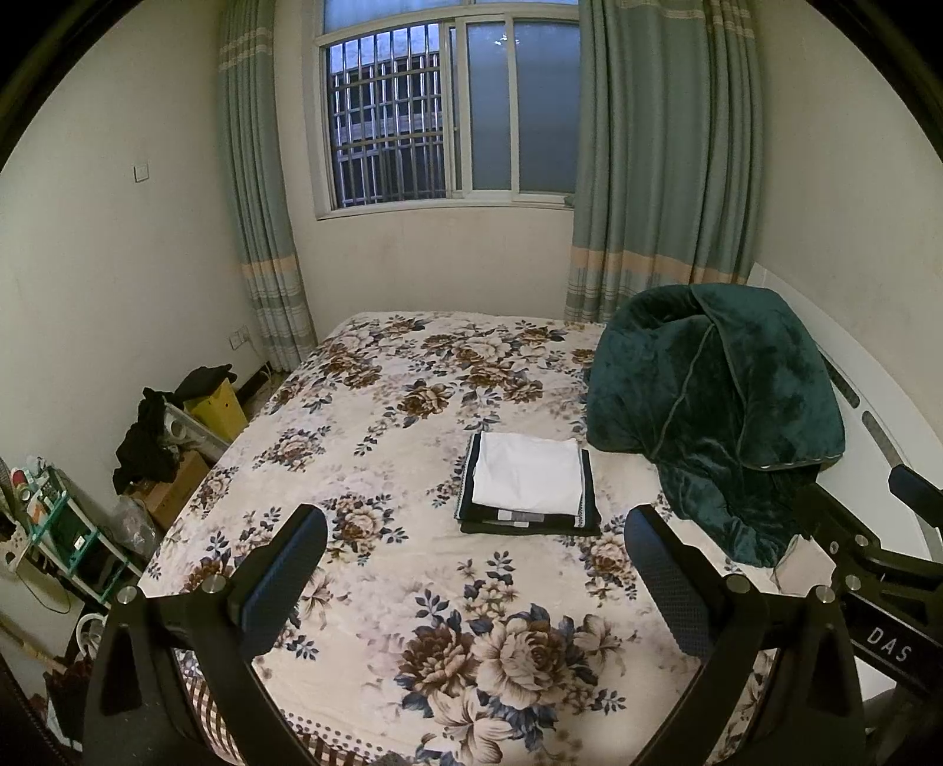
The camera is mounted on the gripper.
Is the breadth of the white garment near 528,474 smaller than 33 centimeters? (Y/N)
Y

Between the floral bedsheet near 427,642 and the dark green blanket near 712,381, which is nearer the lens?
The floral bedsheet

